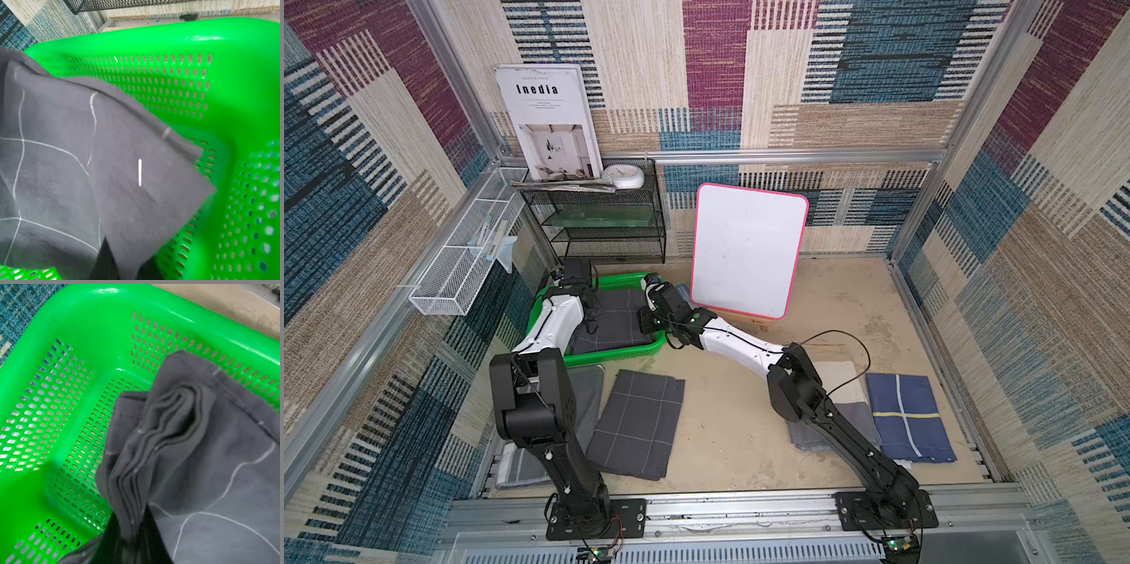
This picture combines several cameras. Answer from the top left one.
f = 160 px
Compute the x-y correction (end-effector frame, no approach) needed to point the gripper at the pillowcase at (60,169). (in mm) left 50, up 14
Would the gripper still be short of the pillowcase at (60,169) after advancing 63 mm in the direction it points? no
